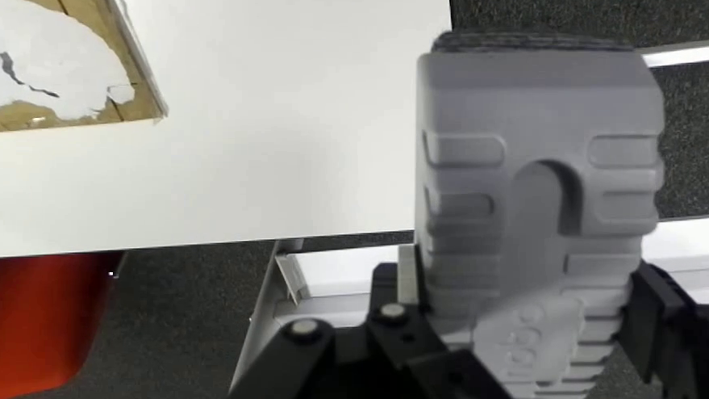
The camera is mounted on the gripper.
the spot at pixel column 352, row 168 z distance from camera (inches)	15.4
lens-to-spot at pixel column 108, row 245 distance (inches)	18.7
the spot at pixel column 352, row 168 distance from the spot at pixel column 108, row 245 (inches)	8.8
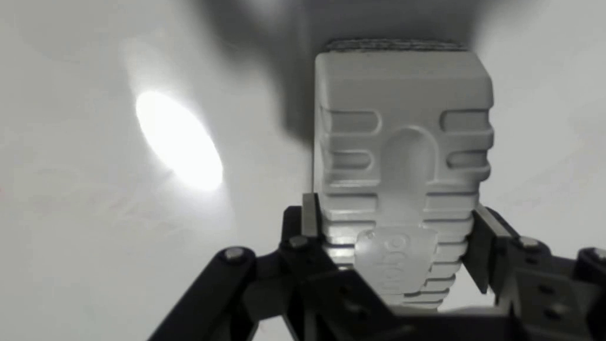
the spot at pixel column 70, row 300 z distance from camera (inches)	8.7
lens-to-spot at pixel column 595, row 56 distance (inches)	7.3
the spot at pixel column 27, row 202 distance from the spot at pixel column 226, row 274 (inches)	4.8
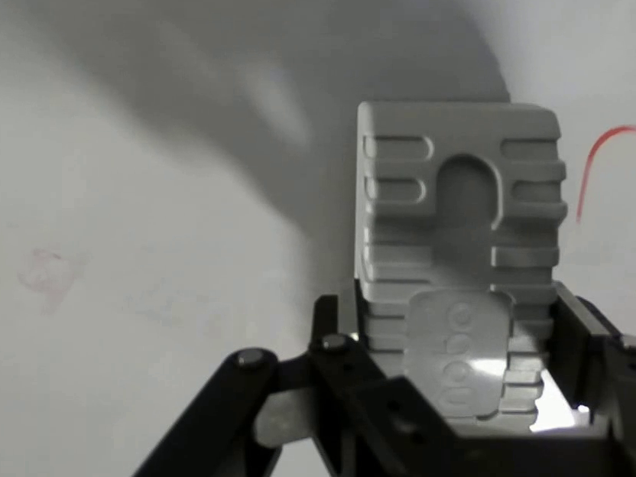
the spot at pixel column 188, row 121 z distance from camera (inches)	6.5
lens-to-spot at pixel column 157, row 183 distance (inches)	6.9
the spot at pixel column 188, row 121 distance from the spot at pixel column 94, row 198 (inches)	1.6
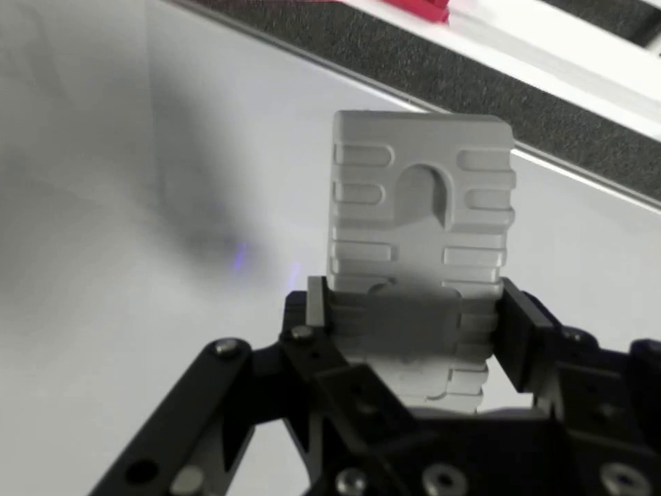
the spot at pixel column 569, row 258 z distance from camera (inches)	26.5
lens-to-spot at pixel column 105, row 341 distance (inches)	22.5
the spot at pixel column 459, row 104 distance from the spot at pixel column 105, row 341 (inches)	55.3
